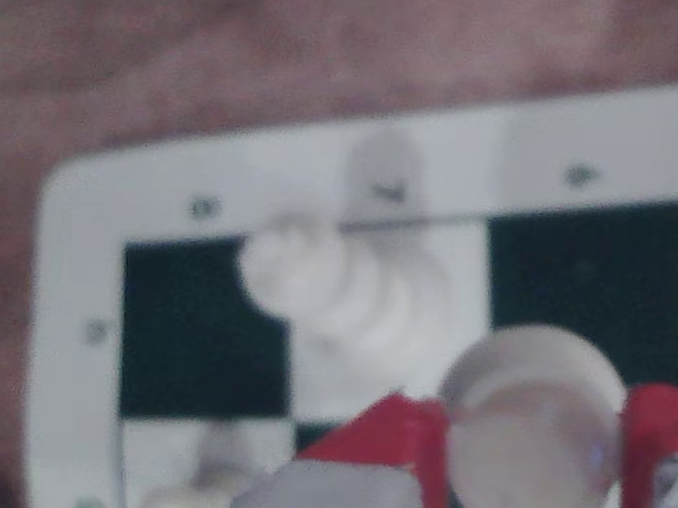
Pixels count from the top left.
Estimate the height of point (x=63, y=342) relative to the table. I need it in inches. 0.0
